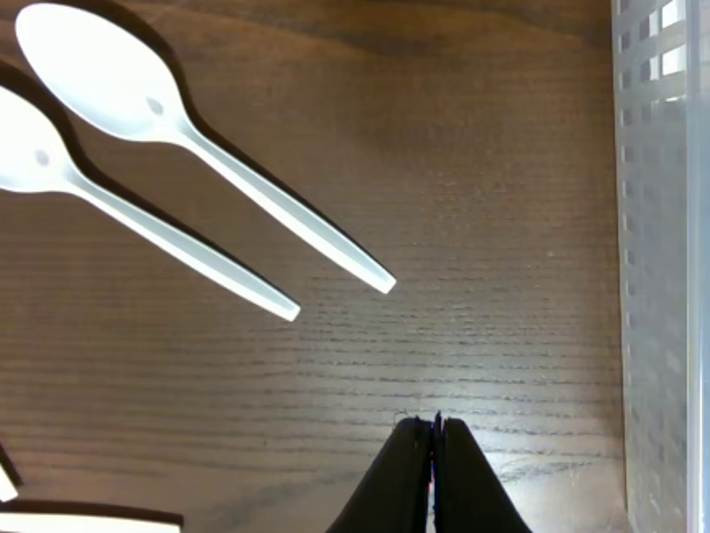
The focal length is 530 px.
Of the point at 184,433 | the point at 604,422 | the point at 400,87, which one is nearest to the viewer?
the point at 400,87

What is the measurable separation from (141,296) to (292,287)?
64mm

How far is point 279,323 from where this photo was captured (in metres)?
0.23

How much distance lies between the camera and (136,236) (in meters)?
0.23

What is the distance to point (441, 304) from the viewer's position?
0.740 feet

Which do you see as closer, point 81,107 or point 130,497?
point 81,107

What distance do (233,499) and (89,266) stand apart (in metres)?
0.12

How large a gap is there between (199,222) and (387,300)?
0.08 metres

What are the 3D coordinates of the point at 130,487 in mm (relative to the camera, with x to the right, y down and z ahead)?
(-102, 102, 260)

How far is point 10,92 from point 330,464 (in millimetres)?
199

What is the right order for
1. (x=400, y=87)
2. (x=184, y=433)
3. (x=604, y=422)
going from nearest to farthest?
(x=400, y=87), (x=604, y=422), (x=184, y=433)

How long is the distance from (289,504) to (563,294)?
0.517 feet

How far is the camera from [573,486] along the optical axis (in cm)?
23.7

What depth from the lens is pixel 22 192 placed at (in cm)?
23.5

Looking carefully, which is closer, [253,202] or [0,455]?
[253,202]

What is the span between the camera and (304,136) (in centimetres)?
21.7

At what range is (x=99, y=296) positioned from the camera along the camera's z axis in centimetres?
24.1

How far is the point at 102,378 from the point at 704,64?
253 millimetres

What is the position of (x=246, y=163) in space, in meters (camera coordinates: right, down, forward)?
(-0.043, -0.042, 0.222)

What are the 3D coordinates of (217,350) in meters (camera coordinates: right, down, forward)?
(-0.059, 0.036, 0.241)

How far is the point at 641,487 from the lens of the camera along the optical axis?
21.1cm

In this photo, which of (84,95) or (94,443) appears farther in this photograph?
(94,443)

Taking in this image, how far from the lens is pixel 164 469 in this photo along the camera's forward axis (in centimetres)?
25.6
